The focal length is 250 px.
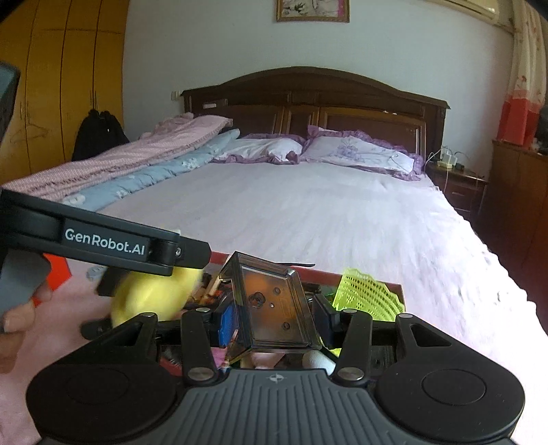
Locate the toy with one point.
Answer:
(151, 298)

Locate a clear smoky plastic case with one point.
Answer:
(271,308)

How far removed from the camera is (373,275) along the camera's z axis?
43.9cm

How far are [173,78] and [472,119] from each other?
8.102 feet

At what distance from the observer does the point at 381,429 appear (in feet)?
0.123

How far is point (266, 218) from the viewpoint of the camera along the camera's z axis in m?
0.652

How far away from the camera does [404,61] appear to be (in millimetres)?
1300

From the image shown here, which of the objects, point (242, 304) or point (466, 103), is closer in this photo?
point (242, 304)

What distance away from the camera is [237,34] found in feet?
4.984

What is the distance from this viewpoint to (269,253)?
500 mm

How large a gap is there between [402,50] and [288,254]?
1786mm

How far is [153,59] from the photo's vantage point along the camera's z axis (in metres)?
1.757

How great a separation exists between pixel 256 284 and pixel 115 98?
283.4 centimetres

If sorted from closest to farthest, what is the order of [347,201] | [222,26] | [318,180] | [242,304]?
[242,304]
[347,201]
[318,180]
[222,26]

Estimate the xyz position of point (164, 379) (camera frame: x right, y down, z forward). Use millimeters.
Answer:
(-27, 34, 51)

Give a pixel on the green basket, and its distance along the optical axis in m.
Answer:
(370, 294), 0.165 m

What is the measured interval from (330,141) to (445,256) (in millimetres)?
1201

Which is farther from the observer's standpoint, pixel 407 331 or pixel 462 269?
pixel 462 269

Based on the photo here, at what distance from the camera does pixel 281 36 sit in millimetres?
1459

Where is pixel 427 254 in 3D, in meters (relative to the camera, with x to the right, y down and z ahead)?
(0.334, 0.034, 0.498)
